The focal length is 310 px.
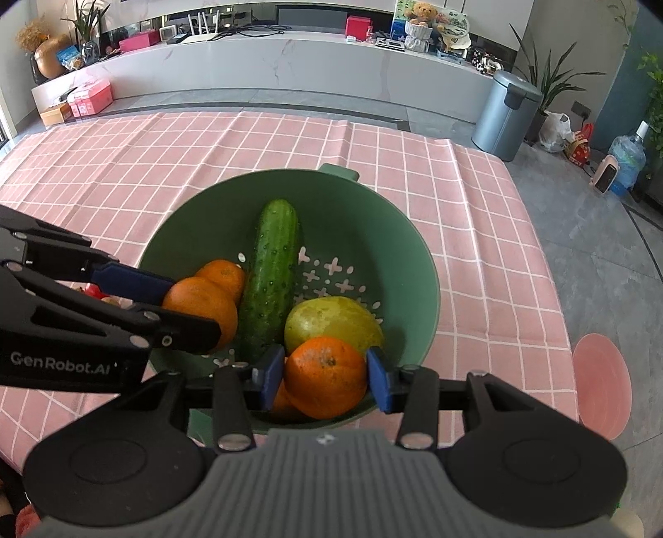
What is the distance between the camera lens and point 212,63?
1260 mm

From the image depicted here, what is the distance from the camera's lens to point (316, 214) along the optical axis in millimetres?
252

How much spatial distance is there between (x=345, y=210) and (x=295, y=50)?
56.47 inches

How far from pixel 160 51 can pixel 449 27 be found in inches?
60.62

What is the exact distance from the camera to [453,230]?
1.048ft

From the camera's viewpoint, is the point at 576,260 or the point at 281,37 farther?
the point at 281,37

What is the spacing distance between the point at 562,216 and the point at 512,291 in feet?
3.729

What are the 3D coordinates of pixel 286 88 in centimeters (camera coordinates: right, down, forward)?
(-21.3, -99.4, 138.2)

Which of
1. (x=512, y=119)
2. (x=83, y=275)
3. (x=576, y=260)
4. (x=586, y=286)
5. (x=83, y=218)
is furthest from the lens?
(x=512, y=119)

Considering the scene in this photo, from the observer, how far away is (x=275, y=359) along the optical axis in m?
0.118

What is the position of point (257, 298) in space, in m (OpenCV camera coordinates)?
(-0.046, 0.012, 0.205)

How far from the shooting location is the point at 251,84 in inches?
53.72

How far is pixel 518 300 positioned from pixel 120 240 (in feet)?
1.385

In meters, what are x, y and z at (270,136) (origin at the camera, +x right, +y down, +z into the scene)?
(-0.080, -0.201, 0.399)

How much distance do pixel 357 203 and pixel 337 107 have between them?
1.299 m

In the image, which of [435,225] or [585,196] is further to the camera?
[585,196]

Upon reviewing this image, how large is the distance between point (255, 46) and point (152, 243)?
1.524 m

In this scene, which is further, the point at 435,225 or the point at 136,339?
the point at 435,225

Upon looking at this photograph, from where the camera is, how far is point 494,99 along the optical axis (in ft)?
3.362

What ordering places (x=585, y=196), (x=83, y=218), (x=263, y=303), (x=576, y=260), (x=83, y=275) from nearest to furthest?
(x=83, y=275) < (x=263, y=303) < (x=83, y=218) < (x=576, y=260) < (x=585, y=196)

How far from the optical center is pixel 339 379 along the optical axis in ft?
0.399

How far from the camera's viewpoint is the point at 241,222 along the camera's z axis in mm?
244

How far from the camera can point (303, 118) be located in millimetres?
436
